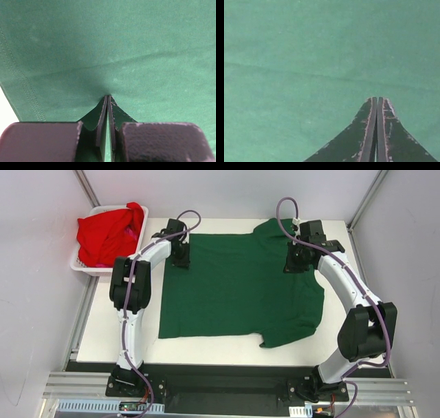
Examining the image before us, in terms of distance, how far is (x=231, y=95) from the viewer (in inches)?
14.84

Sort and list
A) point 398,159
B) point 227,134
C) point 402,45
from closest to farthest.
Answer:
point 398,159 → point 402,45 → point 227,134

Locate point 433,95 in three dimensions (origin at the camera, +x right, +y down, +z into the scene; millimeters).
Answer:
(92, 14, 281)

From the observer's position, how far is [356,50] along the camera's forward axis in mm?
295

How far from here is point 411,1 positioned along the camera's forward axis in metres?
0.257

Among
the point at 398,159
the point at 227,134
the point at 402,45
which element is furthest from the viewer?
the point at 227,134

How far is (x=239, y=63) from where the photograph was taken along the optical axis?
0.355m

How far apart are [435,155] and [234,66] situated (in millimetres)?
228

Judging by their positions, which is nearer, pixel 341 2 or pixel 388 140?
pixel 388 140

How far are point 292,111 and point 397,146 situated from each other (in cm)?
26.9

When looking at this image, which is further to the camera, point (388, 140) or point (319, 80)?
point (319, 80)

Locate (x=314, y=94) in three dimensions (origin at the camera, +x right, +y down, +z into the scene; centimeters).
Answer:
(-1.7, 1.4, 33.3)

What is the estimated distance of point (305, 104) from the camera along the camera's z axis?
0.341 m

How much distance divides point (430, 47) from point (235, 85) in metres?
0.217

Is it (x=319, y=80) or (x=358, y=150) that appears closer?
(x=358, y=150)

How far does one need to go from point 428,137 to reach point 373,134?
0.699 ft

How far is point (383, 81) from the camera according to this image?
29.6cm

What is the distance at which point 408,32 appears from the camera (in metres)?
0.268

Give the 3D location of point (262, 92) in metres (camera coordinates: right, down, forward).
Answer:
(-0.073, 0.011, 0.358)

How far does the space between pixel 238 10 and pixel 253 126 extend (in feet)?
0.435

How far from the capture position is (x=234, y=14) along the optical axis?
333 millimetres

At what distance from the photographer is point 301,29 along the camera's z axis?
1.015 ft

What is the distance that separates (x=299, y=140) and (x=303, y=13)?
14.1cm
